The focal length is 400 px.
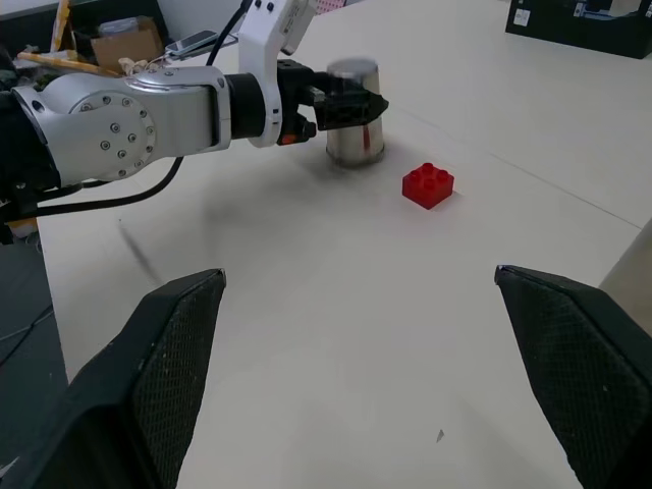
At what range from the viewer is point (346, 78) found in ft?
1.11

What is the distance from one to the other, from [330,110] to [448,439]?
247 millimetres

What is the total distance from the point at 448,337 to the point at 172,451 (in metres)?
0.21

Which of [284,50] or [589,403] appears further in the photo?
[284,50]

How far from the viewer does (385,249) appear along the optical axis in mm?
307

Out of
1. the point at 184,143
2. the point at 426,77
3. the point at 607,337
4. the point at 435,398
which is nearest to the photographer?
the point at 607,337

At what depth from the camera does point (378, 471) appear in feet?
0.64

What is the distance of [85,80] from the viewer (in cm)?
24.0

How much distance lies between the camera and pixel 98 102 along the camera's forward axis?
235 millimetres

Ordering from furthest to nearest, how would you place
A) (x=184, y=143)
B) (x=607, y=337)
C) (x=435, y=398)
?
1. (x=184, y=143)
2. (x=435, y=398)
3. (x=607, y=337)

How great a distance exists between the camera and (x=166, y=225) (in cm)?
35.3

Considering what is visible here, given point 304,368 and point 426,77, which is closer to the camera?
point 304,368

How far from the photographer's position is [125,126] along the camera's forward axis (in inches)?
9.80

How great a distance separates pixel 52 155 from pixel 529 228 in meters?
0.33

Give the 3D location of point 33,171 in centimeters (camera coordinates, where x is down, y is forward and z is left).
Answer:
(-4.2, 22.9, 16.6)

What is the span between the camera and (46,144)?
8.85 inches

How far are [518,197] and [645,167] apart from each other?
0.12 m

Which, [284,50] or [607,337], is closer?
[607,337]

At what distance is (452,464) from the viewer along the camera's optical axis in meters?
0.20

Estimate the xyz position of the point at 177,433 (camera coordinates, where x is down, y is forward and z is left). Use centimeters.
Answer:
(3.3, 7.0, 2.5)

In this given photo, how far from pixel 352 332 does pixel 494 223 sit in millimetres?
150

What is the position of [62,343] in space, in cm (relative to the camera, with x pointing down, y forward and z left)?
(6.9, 27.7, 17.9)

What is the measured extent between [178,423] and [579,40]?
681mm
